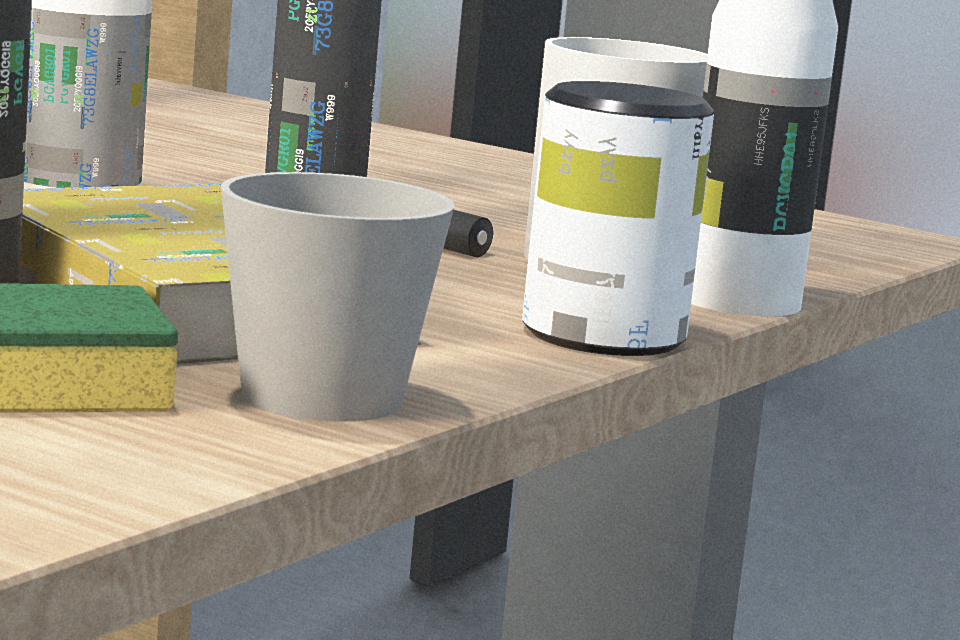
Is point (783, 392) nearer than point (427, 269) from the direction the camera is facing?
No

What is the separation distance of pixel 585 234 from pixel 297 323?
18.2cm

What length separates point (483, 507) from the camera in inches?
119.83

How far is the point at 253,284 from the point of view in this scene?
31.80 inches

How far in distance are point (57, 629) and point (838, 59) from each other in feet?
13.15

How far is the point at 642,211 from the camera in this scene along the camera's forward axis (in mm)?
937

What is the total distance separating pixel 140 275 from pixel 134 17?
11.12 inches

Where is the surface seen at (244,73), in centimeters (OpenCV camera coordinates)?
(-61.1, -63.9, 571.4)

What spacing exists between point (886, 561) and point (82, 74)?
233.4 cm

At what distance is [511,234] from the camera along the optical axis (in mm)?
1194

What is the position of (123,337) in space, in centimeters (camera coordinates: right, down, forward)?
(-12.9, 0.6, 79.6)

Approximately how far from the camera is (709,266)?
105.8 centimetres

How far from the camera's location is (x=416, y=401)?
0.85 m

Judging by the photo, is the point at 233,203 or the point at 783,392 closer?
the point at 233,203

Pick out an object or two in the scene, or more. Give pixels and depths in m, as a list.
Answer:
- cup (330,289): 0.796 m

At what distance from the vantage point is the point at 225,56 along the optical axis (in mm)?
2432

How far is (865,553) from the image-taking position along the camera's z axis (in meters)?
3.28

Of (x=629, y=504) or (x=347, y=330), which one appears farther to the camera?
(x=629, y=504)
